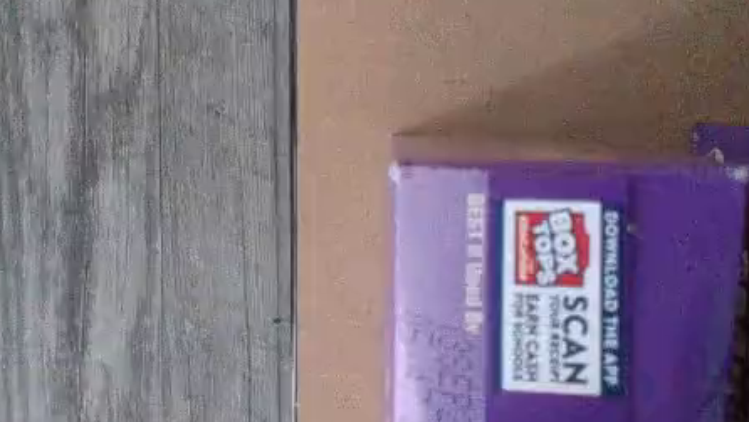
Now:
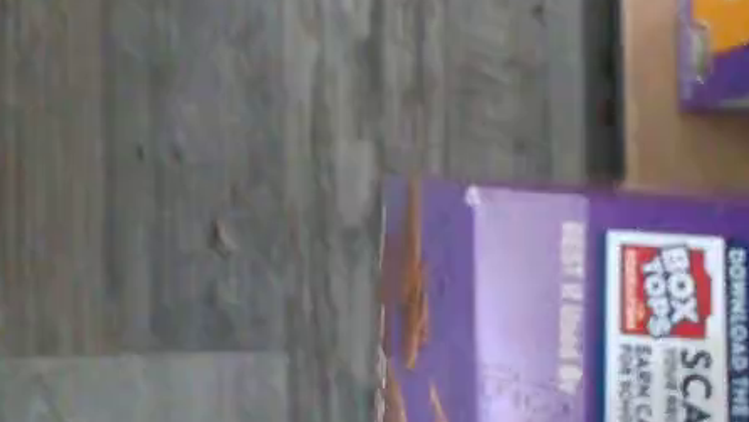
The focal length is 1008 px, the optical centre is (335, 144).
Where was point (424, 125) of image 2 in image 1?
out of view
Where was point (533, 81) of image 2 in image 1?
out of view
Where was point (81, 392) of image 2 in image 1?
out of view
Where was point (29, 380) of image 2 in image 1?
out of view
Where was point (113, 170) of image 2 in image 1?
out of view
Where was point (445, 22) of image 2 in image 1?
out of view
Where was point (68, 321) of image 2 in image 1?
out of view
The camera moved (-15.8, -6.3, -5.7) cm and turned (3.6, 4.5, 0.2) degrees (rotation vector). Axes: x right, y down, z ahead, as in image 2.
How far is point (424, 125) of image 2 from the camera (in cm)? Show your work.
Match in image 1: out of view, so can't triangulate
Estimated depth ≈ 46.6 cm
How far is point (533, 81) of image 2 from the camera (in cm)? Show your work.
Match in image 1: out of view, so can't triangulate
Estimated depth ≈ 46.8 cm
